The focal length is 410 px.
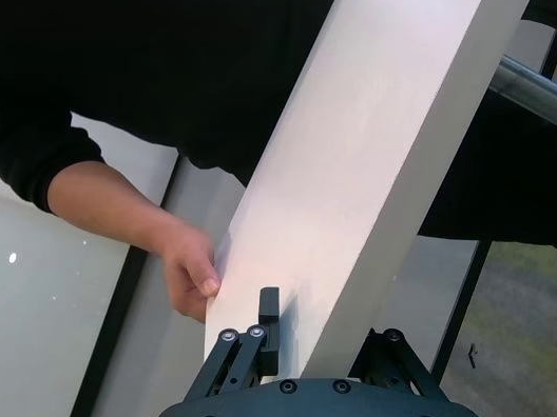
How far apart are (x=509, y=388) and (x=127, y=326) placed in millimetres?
1155

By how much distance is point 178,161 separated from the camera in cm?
130.4

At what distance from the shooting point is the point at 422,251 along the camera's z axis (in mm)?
1511

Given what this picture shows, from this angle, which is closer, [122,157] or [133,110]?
[133,110]

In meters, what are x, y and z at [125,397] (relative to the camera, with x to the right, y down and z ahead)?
(-0.502, 0.619, 1.373)

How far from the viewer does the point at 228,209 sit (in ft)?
4.408

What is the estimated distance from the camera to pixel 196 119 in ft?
1.779

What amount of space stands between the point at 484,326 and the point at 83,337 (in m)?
1.287

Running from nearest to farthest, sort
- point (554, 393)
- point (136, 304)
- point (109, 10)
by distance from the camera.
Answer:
point (109, 10) < point (554, 393) < point (136, 304)

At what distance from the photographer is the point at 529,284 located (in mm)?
1232

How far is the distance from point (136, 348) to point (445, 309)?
1.089 meters

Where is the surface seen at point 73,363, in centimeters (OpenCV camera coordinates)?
(-64.4, 48.8, 131.2)

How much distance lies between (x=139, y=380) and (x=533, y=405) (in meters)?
1.153

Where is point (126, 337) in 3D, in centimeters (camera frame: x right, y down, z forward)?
(-49.0, 41.5, 134.4)

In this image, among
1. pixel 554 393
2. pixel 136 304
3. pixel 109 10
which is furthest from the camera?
pixel 136 304

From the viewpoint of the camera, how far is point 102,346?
133.0 cm

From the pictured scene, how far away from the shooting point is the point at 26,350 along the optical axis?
128.3 cm

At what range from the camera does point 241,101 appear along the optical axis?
0.537 meters

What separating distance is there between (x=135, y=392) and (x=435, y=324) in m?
1.070

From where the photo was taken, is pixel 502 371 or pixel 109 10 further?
pixel 502 371

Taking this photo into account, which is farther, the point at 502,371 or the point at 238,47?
the point at 502,371

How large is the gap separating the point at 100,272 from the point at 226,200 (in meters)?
0.444

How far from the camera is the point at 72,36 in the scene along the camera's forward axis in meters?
0.464
